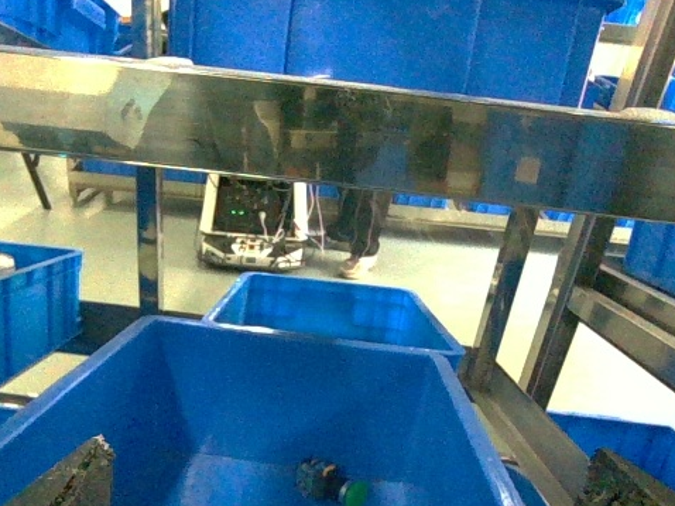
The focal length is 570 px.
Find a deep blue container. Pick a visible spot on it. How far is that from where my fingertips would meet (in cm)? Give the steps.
Where the fingertips would meet: at (345, 457), depth ≈ 10.1 cm
Deep blue container: at (379, 314), depth ≈ 110.1 cm
Ahead = object depth - fingertip depth = 110.1 - 10.1 = 100.0 cm
Right of the fingertips ≈ 15.4 cm
Down from the fingertips ≈ -5.3 cm
Straight-line distance = √(ahead² + right² + down²) = √(100.0² + 15.4² + (-5.3)²) = 101.3 cm
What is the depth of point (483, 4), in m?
0.601
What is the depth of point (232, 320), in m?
0.901
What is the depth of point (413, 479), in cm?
63.0
